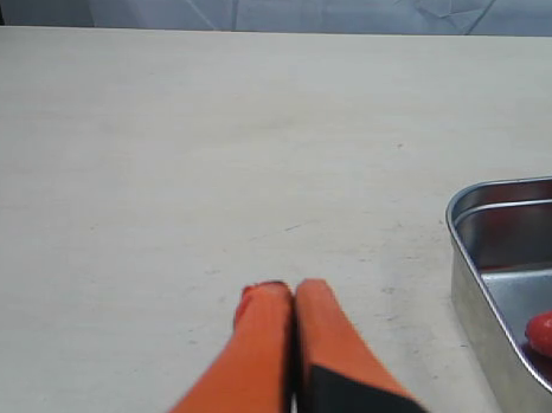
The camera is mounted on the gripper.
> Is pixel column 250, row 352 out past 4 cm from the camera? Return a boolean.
true
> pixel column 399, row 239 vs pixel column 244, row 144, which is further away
The farther one is pixel column 244, row 144.
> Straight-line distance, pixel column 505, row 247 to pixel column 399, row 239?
I'd say 6.5 cm.
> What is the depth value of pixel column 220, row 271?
I'd estimate 36.4 cm.
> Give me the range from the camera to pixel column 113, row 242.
Depth: 38.5 cm.
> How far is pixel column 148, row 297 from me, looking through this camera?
Estimated at 34.8 cm.
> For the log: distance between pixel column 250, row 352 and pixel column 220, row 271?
About 27.7 cm.
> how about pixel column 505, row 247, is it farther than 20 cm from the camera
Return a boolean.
true
